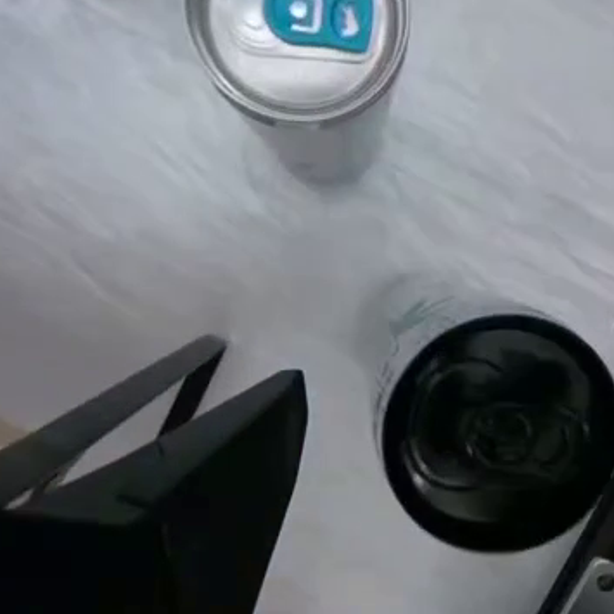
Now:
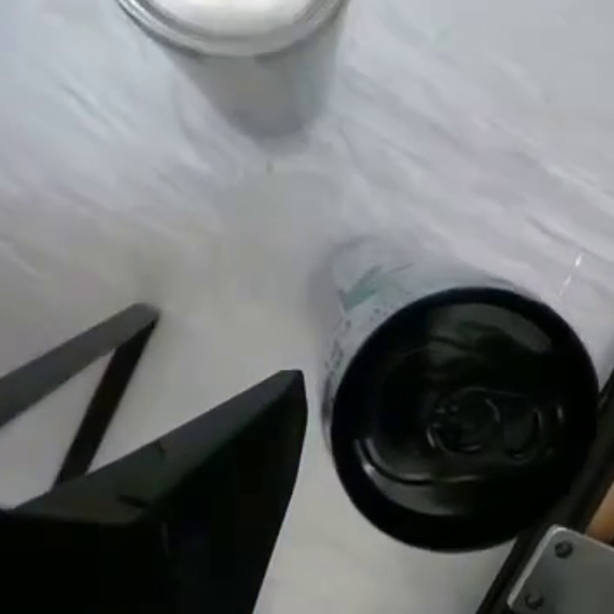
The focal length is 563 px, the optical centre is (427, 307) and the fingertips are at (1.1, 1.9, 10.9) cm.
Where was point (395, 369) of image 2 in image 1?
[437, 386]
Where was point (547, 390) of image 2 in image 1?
[574, 407]
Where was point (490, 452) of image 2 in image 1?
[522, 462]
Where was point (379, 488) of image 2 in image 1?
[424, 496]
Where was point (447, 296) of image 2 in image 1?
[483, 322]
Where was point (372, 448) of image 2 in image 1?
[418, 458]
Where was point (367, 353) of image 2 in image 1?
[413, 372]
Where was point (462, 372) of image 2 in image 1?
[497, 391]
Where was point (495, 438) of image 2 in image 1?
[527, 450]
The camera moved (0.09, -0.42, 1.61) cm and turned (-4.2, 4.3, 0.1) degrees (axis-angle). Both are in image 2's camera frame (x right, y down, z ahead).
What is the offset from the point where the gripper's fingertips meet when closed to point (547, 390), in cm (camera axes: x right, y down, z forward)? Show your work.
Match in image 1: (574, 407)
Lens distortion: small
Without the rotation = (574, 407) rotated by (4.2, -4.3, -0.1) degrees = (529, 363)
Parallax in y = 363 - 390 = -27 px
Pixels from centre = 363 - 307 = 56 px
Depth = (focal length · move down - pixels from centre · move ahead) / parallax = (563 · (-0.42) - 56 · 1.61) / (-27) = (-236.46 - 90.16) / (-27) = -326.62 / (-27) = 12.1 cm
Right of the camera = (x - centre x) · depth / focal length = (547 - 427) · 12.1 / 563 = 2.6 cm
Down from the camera = (y - centre y) · depth / focal length = (390 - 307) · 12.1 / 563 = 1.8 cm
From the fingertips = (right, down, depth) - fingertips = (2.6, 1.8, 12.1) - (1.1, 1.9, 10.9) = (1.5, -0.1, 1.2) cm
Between the fingers? maybe
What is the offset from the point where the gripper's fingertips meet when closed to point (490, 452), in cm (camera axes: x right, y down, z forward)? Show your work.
Match in image 1: (522, 462)
Lens distortion: small
Without the rotation = (522, 462) rotated by (4.2, -4.3, -0.1) degrees = (478, 417)
Parallax in y = 417 - 452 = -35 px
Pixels from centre = 417 - 307 = 110 px
Depth = (focal length · move down - pixels from centre · move ahead) / parallax = (563 · (-0.42) - 110 · 1.61) / (-35) = (-236.46 - 177.1) / (-35) = -413.56 / (-35) = 11.8 cm
Right of the camera = (x - centre x) · depth / focal length = (490 - 427) · 11.8 / 563 = 1.3 cm
Down from the camera = (y - centre y) · depth / focal length = (452 - 307) · 11.8 / 563 = 3.0 cm
From the fingertips = (right, down, depth) - fingertips = (1.3, 3.0, 11.8) - (1.1, 1.9, 10.9) = (0.2, 1.1, 0.9) cm
Between the fingers? maybe
